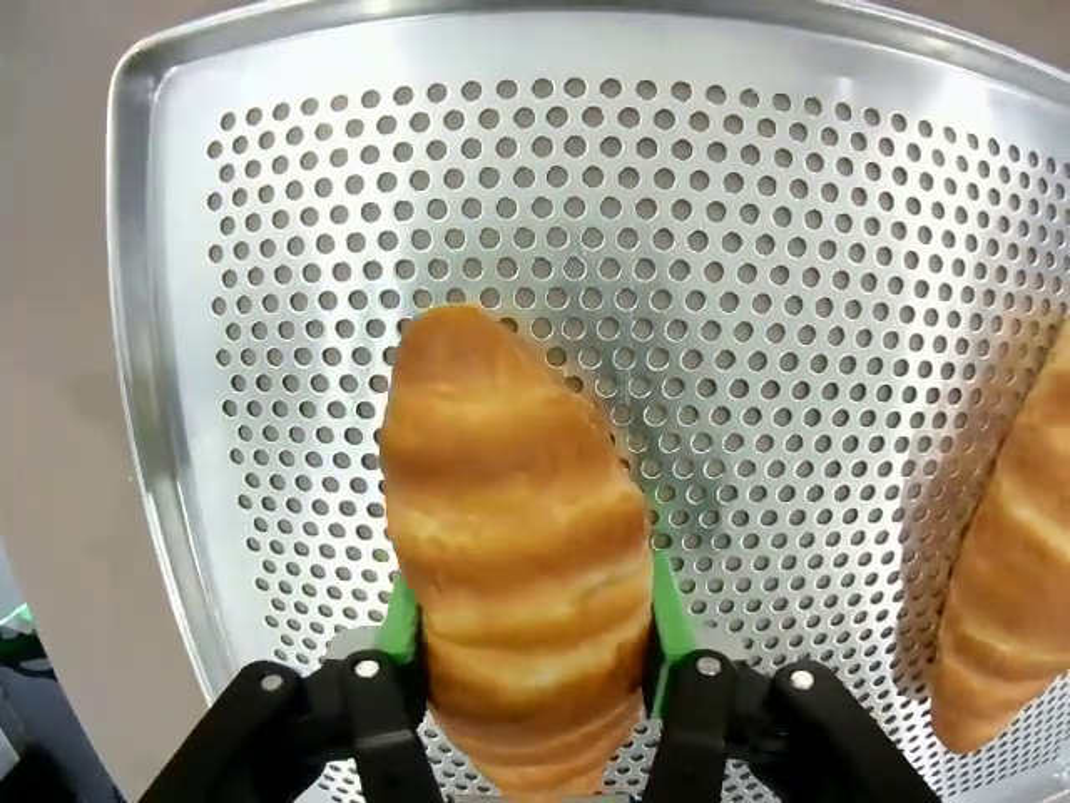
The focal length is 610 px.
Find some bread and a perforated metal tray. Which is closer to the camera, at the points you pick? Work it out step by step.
Bread: at (519, 526), depth ≈ 10.5 cm
Perforated metal tray: at (774, 221), depth ≈ 13.2 cm
Compare the depths: 10.5 < 13.2
Closer: bread
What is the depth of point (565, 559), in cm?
10.6
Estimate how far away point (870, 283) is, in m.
0.133
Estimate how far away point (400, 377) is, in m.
0.115
